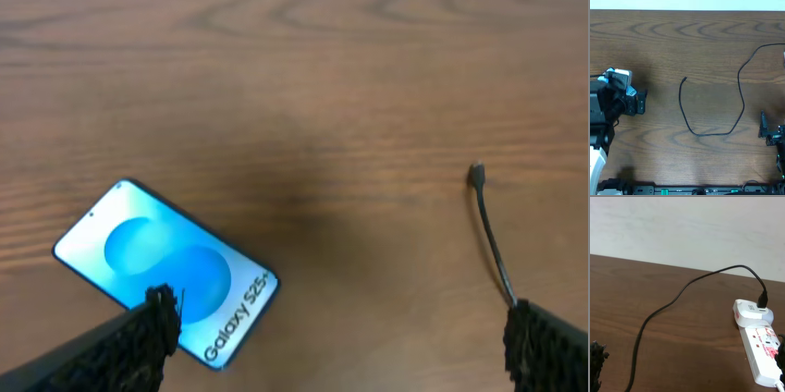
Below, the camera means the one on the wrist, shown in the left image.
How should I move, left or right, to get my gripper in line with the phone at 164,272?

left

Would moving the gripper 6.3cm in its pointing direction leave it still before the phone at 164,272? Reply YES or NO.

YES

